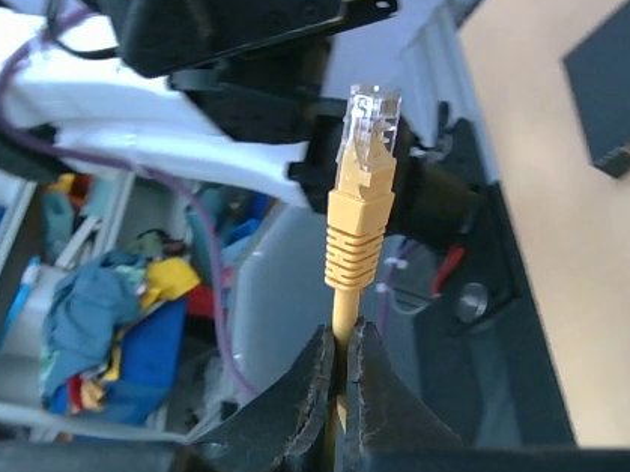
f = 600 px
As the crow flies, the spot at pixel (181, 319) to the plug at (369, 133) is 206 cm.
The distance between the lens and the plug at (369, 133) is 12 cm.
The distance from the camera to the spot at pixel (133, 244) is 260 cm.
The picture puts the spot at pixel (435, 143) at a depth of 55 cm.
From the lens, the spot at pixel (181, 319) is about 210 cm away.
